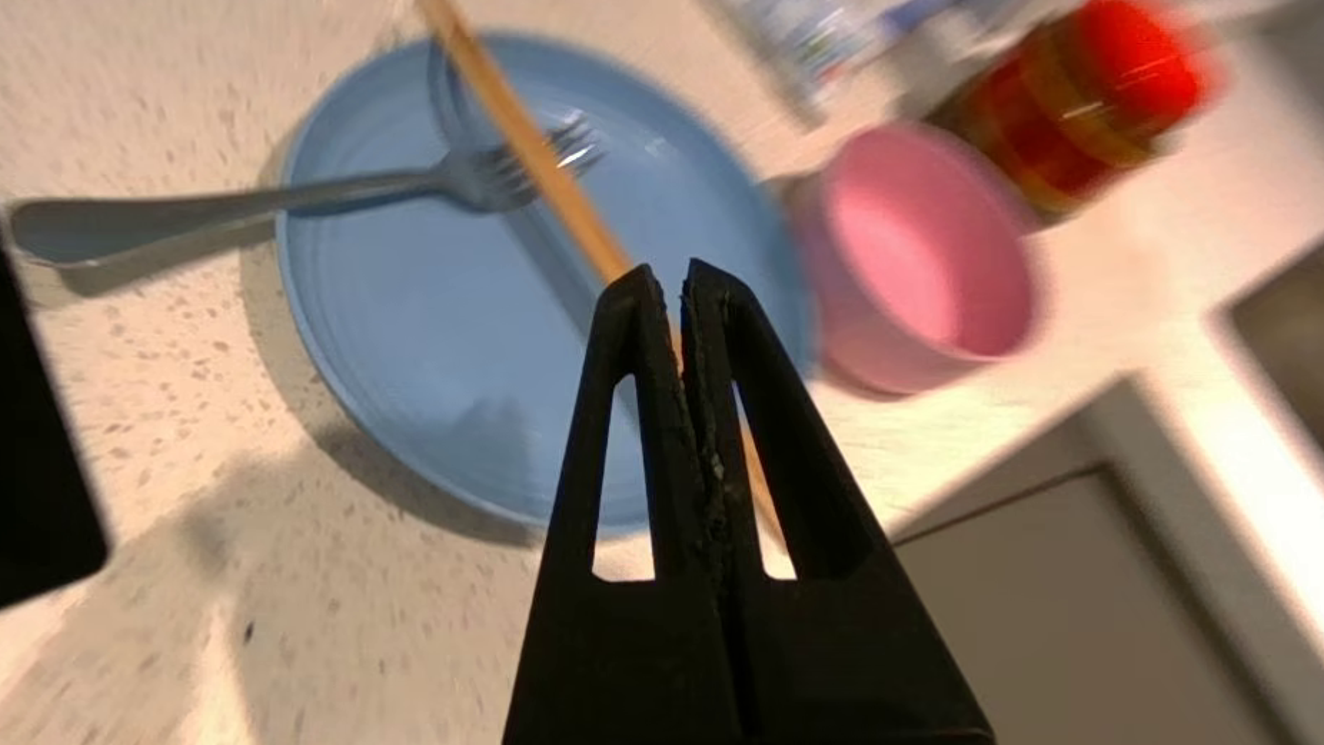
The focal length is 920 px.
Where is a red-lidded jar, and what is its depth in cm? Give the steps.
Position in the image: (1081, 96)
Opposite edges: (1025, 34), (1131, 170)
Size in the image = √((1131 − 1025)² + (170 − 34)²) = 172 px
Actual size ≈ 8.1 cm
Distance = focal length × actual size ÷ size in the image = 920 × 8.1 ÷ 172 = 43.3 cm
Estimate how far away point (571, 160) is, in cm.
38.6
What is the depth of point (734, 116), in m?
0.445
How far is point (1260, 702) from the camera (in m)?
0.514
